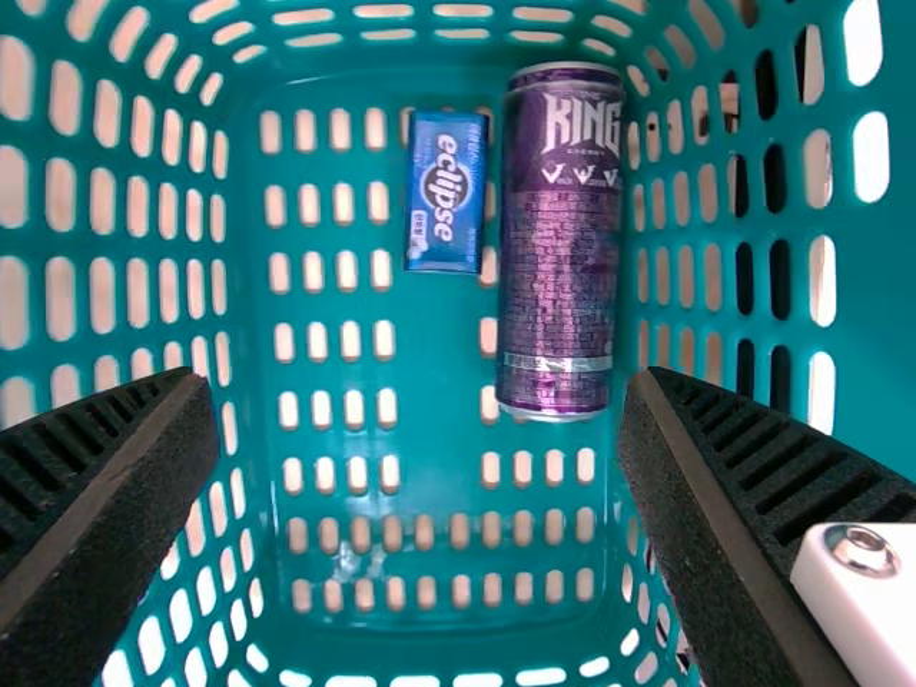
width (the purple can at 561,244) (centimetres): 5
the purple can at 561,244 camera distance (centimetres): 25
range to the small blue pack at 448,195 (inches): 11
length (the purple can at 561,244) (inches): 6
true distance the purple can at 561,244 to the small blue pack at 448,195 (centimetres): 6
